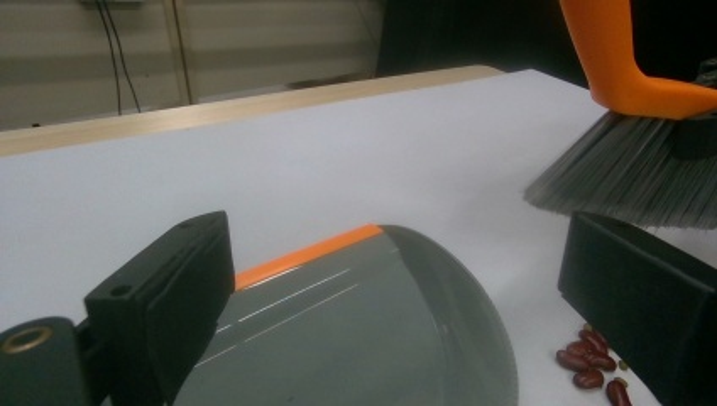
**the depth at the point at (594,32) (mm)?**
152

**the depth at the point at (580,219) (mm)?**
83

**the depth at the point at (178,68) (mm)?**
1281

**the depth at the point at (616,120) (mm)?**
177

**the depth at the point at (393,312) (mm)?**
202

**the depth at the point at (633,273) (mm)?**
70

